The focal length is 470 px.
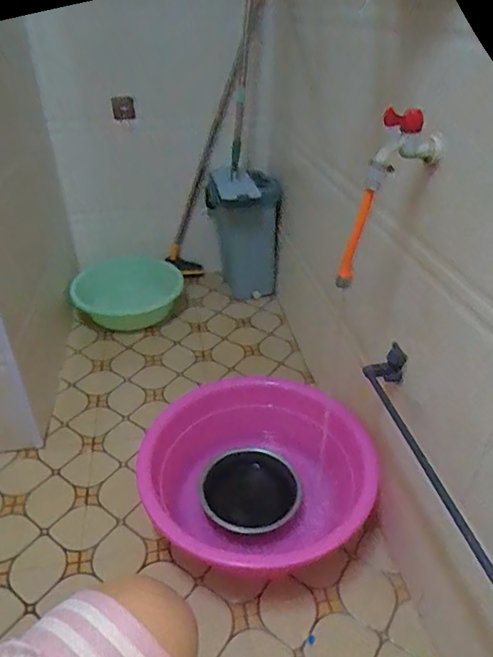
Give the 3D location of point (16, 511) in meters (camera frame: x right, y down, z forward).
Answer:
(-0.478, 0.379, 0.981)

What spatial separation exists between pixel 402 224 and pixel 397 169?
82 mm

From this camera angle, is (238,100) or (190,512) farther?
(238,100)

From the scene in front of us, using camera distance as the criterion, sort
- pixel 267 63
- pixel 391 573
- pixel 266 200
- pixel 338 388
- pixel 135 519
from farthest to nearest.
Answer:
pixel 266 200, pixel 267 63, pixel 338 388, pixel 135 519, pixel 391 573

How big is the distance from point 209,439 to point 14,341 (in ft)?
1.811

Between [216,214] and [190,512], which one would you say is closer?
[190,512]

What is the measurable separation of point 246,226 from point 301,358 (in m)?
0.455

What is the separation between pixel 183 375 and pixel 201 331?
163 mm

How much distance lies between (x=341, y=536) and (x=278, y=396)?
1.207 feet

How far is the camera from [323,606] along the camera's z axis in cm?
82.7

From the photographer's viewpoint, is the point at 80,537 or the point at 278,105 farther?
the point at 278,105

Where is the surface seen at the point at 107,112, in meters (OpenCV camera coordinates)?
(-0.372, -0.580, 1.269)

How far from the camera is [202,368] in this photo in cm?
134.7

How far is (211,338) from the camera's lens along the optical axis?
1417mm

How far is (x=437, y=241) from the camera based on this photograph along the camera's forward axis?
25.65 inches

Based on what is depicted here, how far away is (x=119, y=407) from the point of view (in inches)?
47.79

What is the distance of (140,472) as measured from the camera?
858 millimetres

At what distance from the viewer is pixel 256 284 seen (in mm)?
1585

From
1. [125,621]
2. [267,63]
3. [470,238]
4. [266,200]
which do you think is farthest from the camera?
[266,200]

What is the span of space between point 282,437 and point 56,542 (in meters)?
0.505

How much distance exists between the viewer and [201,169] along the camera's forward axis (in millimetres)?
1378

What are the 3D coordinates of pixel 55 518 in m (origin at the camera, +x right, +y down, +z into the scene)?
(-0.392, 0.389, 0.968)

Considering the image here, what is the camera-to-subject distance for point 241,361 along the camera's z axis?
1.364 metres
